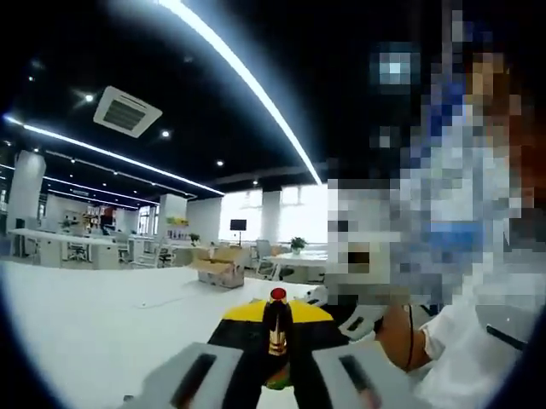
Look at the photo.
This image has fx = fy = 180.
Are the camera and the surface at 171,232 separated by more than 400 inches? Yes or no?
no
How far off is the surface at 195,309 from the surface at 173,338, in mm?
220 millimeters
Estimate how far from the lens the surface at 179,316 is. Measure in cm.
44.7 centimeters
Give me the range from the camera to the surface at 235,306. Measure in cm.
61.8 centimeters
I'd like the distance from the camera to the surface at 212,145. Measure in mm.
3679 millimeters
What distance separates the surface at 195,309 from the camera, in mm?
531 millimeters
